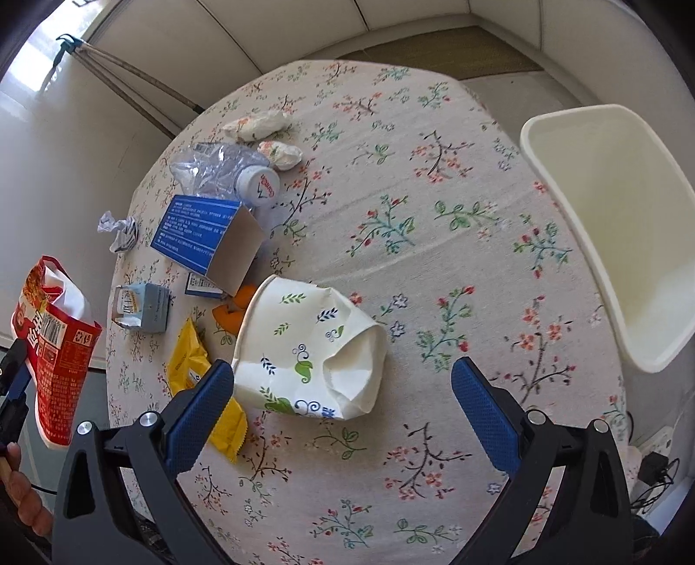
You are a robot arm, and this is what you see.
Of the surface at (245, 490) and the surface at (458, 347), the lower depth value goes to the surface at (458, 347).
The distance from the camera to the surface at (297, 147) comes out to 21.6 centimetres.
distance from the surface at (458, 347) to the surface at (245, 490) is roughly 20.2 centimetres
